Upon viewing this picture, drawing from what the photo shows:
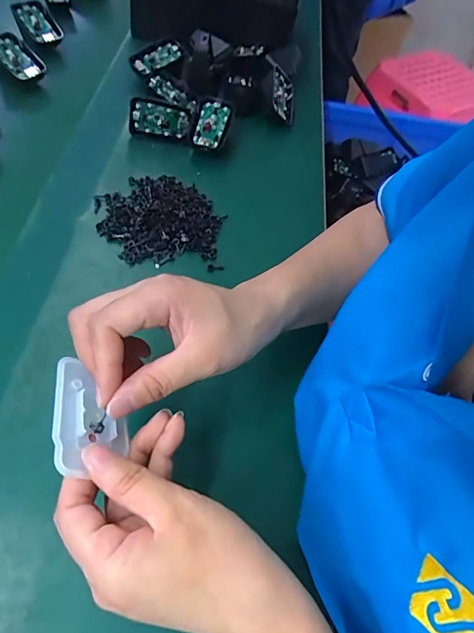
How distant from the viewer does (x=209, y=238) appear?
42.5cm

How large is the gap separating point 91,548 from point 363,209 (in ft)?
1.083

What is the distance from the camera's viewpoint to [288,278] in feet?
0.954

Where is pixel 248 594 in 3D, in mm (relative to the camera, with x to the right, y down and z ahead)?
(5, 112, 170)

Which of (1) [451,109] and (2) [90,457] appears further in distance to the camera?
(1) [451,109]

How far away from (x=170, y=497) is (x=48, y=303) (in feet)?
0.803

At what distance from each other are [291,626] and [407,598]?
47 mm

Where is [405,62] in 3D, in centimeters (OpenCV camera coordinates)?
(47.5, -71.9, 125.0)

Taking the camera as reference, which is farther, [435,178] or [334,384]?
[435,178]

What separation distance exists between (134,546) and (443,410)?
140mm

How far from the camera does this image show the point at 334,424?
238mm

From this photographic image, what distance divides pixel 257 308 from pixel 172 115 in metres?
0.331

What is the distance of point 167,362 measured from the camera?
23.0 cm

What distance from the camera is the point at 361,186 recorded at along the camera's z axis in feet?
2.708

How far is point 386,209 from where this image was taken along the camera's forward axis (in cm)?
35.7

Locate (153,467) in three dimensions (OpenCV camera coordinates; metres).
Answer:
(-0.045, 0.082, 0.227)

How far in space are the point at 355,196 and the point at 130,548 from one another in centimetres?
76.9

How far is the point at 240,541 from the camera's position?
183 mm

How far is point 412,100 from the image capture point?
1233mm

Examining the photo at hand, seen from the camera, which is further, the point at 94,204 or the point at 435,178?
the point at 94,204

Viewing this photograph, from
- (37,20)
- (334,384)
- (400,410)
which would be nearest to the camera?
(400,410)

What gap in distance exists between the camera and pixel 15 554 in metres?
0.254

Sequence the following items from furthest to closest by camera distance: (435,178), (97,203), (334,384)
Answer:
1. (97,203)
2. (435,178)
3. (334,384)
